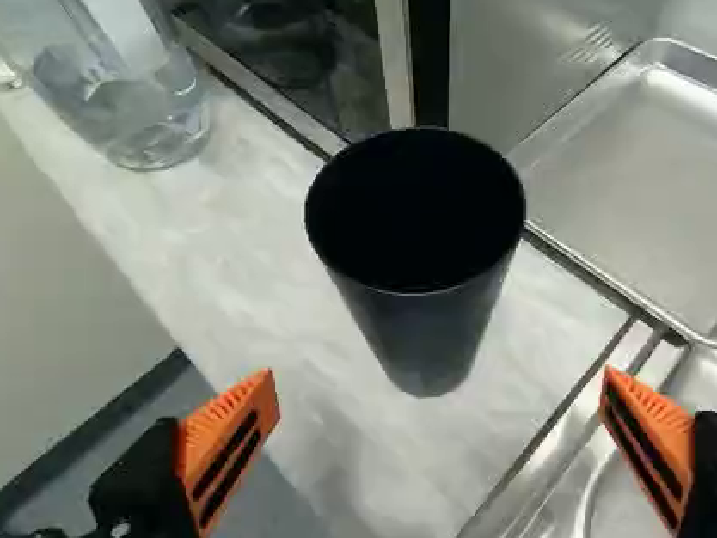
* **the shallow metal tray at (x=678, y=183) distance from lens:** 34 cm
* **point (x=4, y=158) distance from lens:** 76 cm
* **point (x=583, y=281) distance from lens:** 31 cm
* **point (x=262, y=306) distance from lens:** 35 cm
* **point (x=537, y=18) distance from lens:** 26 cm
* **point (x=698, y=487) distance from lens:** 10 cm
